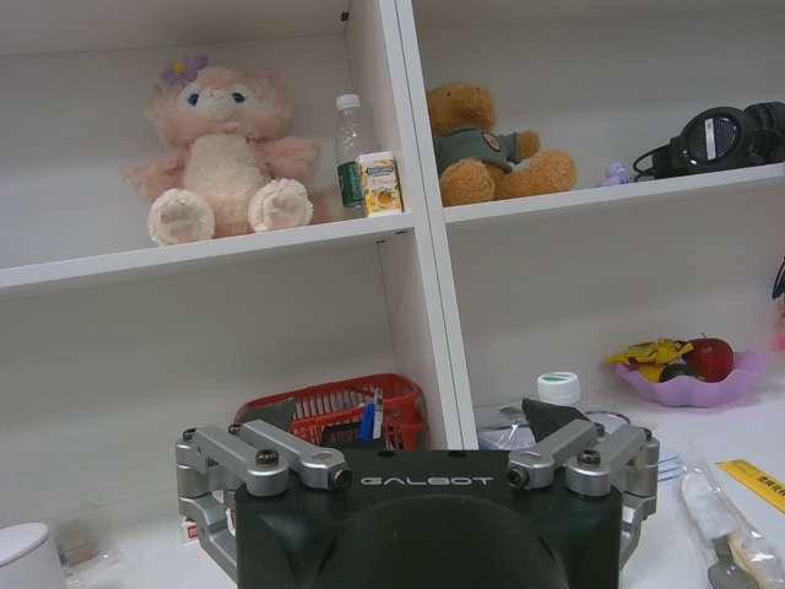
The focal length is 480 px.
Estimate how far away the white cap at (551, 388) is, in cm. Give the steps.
Physical size ≈ 3.2 cm
Edges: (537, 388), (579, 388)
Apparent size = 579 − 537 = 42 px
Depth = focal length × physical size / apparent size = 480 × 3.2 / 42 = 36.6 cm
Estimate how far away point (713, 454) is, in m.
0.580
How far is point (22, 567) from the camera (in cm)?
41.3
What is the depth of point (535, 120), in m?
0.841
